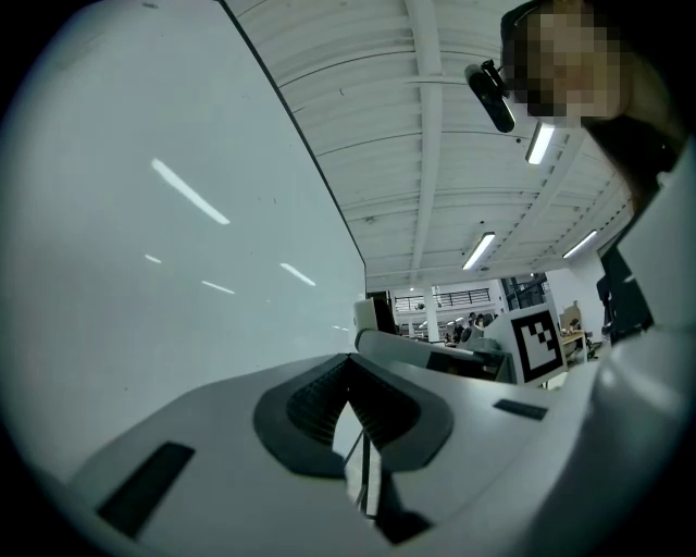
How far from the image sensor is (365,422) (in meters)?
0.085

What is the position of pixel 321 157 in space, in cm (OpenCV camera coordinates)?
(-25.8, -113.1, 132.0)

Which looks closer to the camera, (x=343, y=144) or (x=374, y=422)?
(x=374, y=422)

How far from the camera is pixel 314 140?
1.165m

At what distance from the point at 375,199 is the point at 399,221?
0.519 meters

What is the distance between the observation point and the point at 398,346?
0.133m

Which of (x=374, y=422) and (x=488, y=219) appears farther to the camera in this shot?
(x=488, y=219)

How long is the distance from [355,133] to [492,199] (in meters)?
1.852

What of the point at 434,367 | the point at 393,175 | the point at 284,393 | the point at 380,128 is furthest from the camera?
the point at 393,175

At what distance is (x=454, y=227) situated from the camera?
2150 mm

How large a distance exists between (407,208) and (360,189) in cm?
64.7

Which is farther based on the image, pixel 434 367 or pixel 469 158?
pixel 469 158

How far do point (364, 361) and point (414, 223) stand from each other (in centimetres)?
238.5

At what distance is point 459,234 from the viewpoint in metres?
2.268

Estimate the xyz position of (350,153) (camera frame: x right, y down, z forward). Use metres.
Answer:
(0.015, -1.145, 1.300)

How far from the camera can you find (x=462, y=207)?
1777 millimetres

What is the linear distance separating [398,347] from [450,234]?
9.015 ft

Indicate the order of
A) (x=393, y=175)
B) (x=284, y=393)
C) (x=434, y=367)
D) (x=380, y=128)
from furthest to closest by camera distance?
(x=393, y=175), (x=380, y=128), (x=434, y=367), (x=284, y=393)

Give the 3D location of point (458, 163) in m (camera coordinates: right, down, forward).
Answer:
(1.100, -1.153, 1.272)

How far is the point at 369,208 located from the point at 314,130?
106.8 centimetres

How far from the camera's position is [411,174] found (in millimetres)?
1473

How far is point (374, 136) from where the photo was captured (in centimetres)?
113.9

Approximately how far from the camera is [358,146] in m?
1.230
